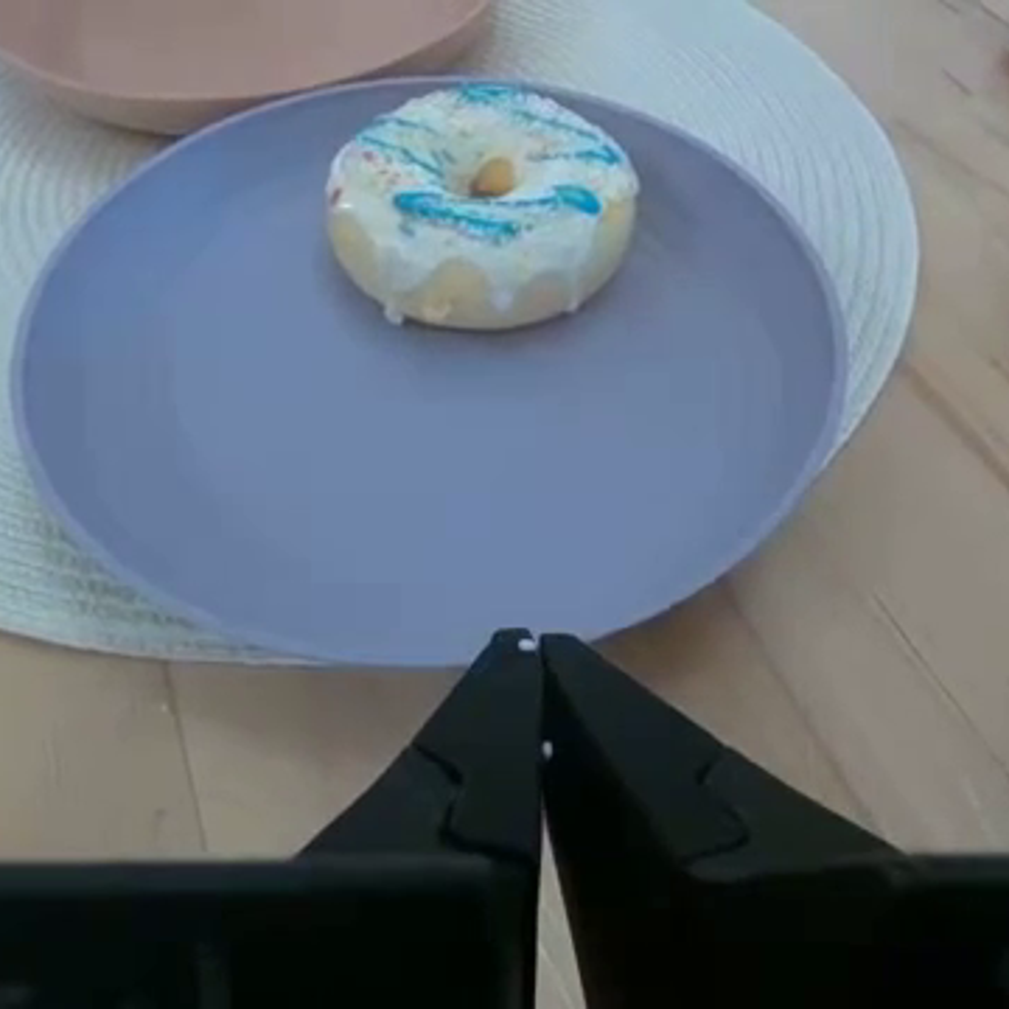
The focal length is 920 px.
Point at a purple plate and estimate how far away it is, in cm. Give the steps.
Location: (368, 489)
Edge pixels: (22, 449), (828, 291)
Apparent size = sqrt((828 - 22)**2 + (449 - 291)**2) = 821 px
Real size ~ 19.1 cm
Distance = focal length * real size / apparent size = 920 * 19.1 / 821 = 21.4 cm
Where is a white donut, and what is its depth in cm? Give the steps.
Location: (480, 183)
Edge pixels: (329, 207), (634, 207)
Apparent size = 634 - 329 = 305 px
Real size ~ 7.8 cm
Distance = focal length * real size / apparent size = 920 * 7.8 / 305 = 23.5 cm
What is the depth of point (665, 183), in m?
0.26
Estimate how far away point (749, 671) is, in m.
0.19
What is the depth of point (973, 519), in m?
0.21
